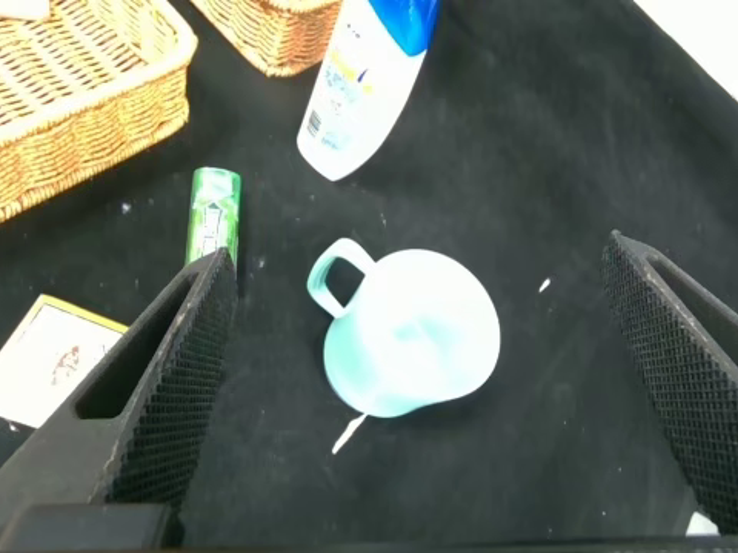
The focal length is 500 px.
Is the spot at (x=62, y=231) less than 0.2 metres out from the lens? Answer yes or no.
no
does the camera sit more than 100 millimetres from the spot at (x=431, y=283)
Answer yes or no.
yes
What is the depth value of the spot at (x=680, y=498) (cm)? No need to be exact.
The camera is 37 centimetres from the spot at (x=680, y=498).
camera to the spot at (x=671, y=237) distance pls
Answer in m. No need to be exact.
Its depth is about 0.49 metres.
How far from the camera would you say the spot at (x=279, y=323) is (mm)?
About 316 millimetres.
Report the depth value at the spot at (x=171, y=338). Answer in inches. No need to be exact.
Roughly 3 inches.
